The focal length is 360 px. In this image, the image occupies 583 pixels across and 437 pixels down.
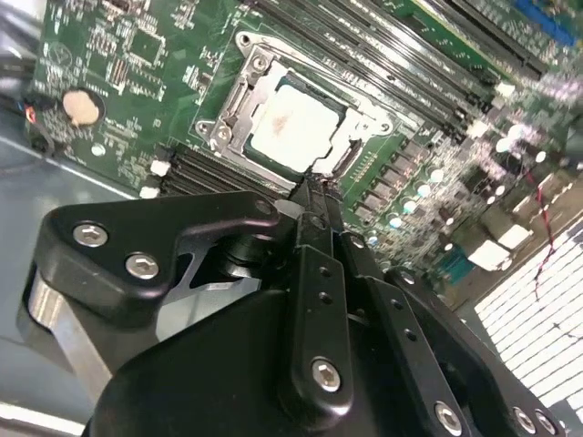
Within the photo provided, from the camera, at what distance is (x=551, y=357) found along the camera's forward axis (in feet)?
0.61

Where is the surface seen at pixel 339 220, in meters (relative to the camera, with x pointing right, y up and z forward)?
(0.019, -0.001, 0.136)

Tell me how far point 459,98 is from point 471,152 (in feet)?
0.12

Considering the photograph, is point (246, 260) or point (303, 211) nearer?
point (246, 260)

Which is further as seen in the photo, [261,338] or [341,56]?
[341,56]

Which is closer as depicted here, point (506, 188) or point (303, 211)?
point (303, 211)

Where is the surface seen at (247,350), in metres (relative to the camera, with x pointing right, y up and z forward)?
(-0.008, -0.025, 0.068)

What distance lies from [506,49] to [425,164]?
0.07 metres

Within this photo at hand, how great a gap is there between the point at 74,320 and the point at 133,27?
0.580 ft

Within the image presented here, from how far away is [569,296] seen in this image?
0.631ft

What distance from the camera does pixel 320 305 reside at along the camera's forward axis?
79 mm

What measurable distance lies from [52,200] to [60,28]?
0.303 ft

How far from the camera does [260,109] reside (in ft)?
0.67

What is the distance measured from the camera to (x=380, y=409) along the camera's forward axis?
6.8 cm

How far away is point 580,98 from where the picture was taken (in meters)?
0.21

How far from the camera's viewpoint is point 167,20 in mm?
187

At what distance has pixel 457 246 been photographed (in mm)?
252

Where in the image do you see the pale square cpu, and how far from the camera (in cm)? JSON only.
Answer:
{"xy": [291, 128], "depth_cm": 20.9}
